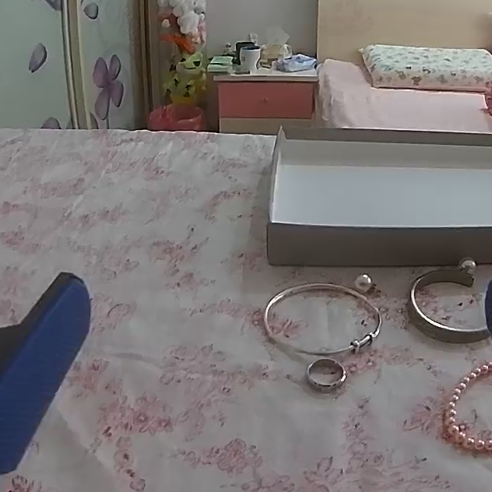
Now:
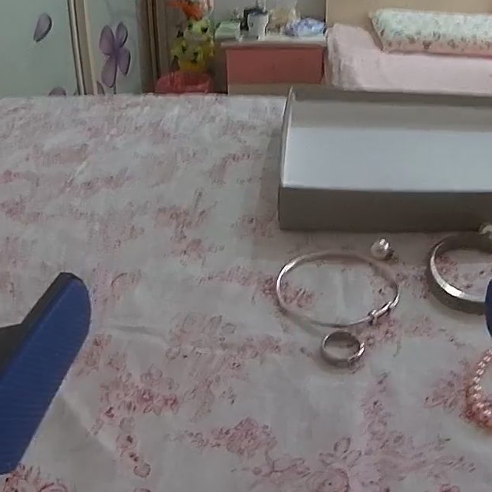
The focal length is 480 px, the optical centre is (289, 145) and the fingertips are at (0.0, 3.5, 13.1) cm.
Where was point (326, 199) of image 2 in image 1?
[313, 235]
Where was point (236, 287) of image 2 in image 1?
[226, 318]
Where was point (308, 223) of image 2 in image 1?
[296, 258]
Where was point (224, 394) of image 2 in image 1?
[215, 416]
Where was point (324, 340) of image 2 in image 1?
[309, 367]
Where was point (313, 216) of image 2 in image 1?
[300, 251]
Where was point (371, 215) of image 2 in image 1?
[356, 250]
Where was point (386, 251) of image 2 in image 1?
[369, 284]
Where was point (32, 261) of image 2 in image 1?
[31, 290]
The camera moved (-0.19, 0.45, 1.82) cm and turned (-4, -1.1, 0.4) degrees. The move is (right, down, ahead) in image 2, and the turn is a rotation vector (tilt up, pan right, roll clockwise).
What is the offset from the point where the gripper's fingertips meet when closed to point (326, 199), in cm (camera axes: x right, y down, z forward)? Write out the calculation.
In image 1: (313, 235)
Lens distortion: small
With the camera's turn undone = (313, 235) rotated by (4, 1.1, -0.4) degrees = (322, 201)
Disparity in x = 322 − 326 = -4 px, too small to triangulate
Estimated depth ≈ 31.3 cm
Right of the camera = (x − centre x) × depth / focal length = (326 − 289) × 31.3 / 480 = 2.4 cm
Down from the camera = (y − centre y) × depth / focal length = (199 − 145) × 31.3 / 480 = 3.5 cm
Offset = (right, down, depth) − fingertips = (2.4, 3.5, 31.3) − (0.0, 3.5, 13.1) = (2.4, 0.0, 18.2) cm
Between the fingers? no
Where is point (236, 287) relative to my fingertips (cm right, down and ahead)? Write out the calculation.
In image 1: (226, 318)
Lens distortion: small
With the camera's turn undone = (226, 318) rotated by (4, 1.1, -0.4) degrees = (238, 281)
Disparity in y = 281 − 287 = -6 px, too small to triangulate
Estimated depth ≈ 27.3 cm
Right of the camera ≈ -3.2 cm
Down from the camera ≈ 8.4 cm
Offset = (right, down, depth) − fingertips = (-3.2, 8.4, 27.3) − (0.0, 3.5, 13.1) = (-3.2, 4.9, 14.2) cm
Between the fingers? no
